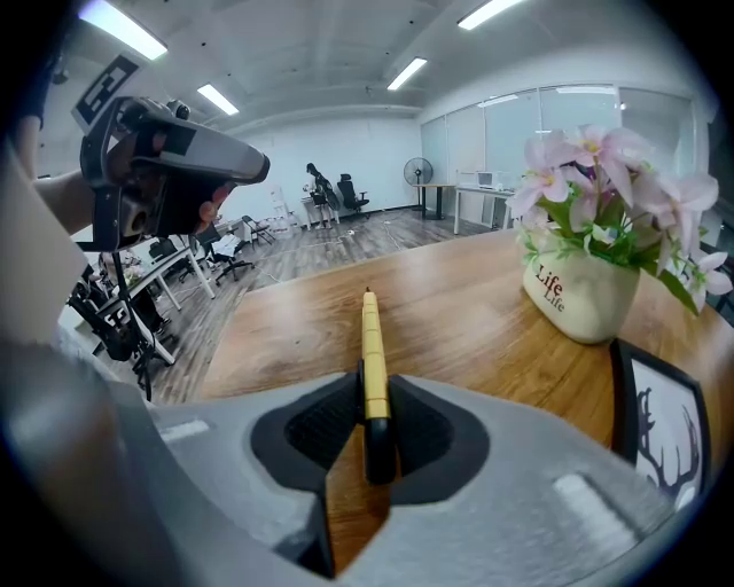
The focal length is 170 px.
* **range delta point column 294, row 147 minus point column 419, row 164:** -0.6 meters.
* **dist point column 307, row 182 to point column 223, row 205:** 2.4 meters.
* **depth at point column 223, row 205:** 3.5 meters.
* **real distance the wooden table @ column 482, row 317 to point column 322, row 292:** 0.2 meters.
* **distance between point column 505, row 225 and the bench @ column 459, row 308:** 2.4 meters.
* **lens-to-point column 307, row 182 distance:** 3.7 meters.
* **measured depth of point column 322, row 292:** 0.2 meters.
